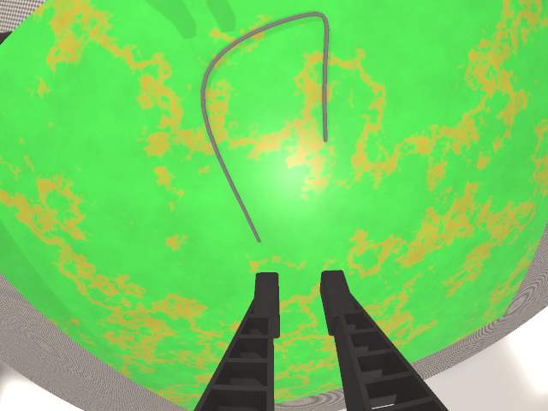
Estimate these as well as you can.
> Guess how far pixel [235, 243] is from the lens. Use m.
0.316 meters
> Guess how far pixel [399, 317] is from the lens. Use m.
0.462 meters
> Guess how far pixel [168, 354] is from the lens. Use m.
0.450 meters
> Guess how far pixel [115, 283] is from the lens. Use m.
0.335 meters
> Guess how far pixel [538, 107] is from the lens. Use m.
0.252 meters
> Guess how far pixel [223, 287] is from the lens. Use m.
0.355 meters
